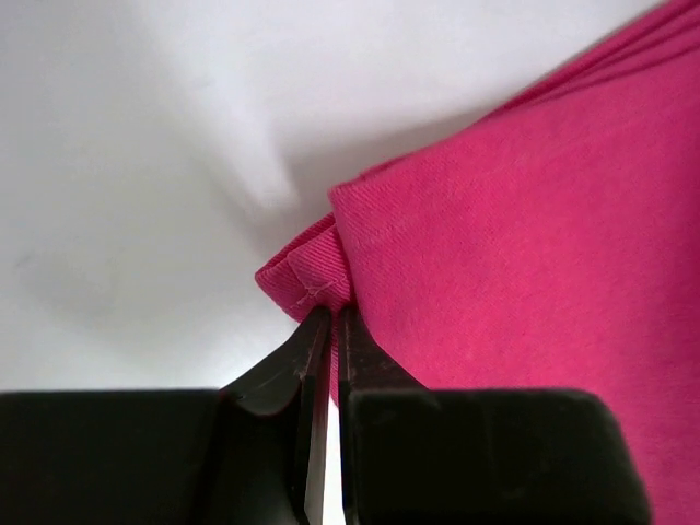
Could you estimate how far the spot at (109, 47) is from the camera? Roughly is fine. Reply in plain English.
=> The camera's distance to the spot at (109, 47) comes out to 14 cm.
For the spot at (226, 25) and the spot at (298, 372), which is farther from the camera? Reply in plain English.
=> Depth comparison of the spot at (226, 25) and the spot at (298, 372): the farther is the spot at (226, 25).
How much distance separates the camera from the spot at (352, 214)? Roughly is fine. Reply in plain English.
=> The spot at (352, 214) lies at roughly 14 cm from the camera.
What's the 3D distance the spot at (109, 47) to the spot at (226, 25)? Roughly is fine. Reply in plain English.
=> The real-world distance between the spot at (109, 47) and the spot at (226, 25) is approximately 4 cm.
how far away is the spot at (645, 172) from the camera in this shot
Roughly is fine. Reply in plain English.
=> In this image, the depth of the spot at (645, 172) is roughly 17 cm.
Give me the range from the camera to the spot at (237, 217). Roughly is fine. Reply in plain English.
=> Looking through the camera, the spot at (237, 217) is about 16 cm away.
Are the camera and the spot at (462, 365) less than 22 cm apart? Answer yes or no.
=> yes
